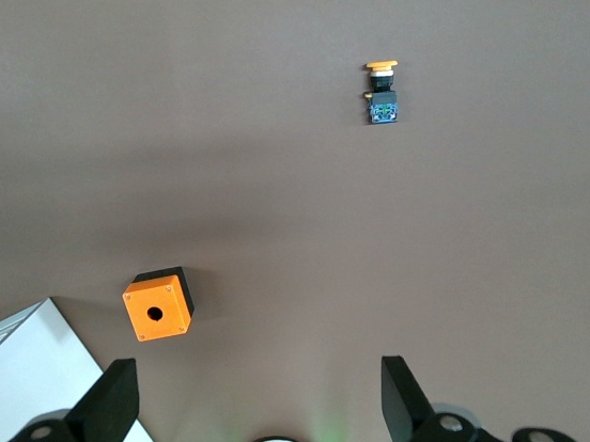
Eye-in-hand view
<question>How far does the camera sit from the spot at column 109, row 349?
[a] 13.0 in [b] 25.9 in [c] 3.3 in [d] 6.6 in</question>
<answer>b</answer>
<question>Estimate how far from the lens the spot at column 575, row 374 is.
[a] 27.4 in [b] 95.4 in [c] 51.2 in</question>
<answer>a</answer>
<question>The spot at column 49, row 160 is less than 17 in from camera, true?
[a] Yes [b] No</question>
<answer>b</answer>
<question>Less than 9 in between the lens and the spot at column 5, row 362?
[a] Yes [b] No</question>
<answer>b</answer>
<question>Give me the depth of the spot at column 221, row 58.
[a] 14.6 in [b] 10.3 in [c] 20.8 in [d] 7.2 in</question>
<answer>c</answer>
<question>Can you see whether the spot at column 525, row 301 or the spot at column 291, row 132 is farther from the camera?
[a] the spot at column 291, row 132 [b] the spot at column 525, row 301</question>
<answer>b</answer>
<question>Between the spot at column 575, row 374 and the spot at column 221, row 58, what's the distance?
[a] 29.5 in [b] 20.2 in</question>
<answer>a</answer>
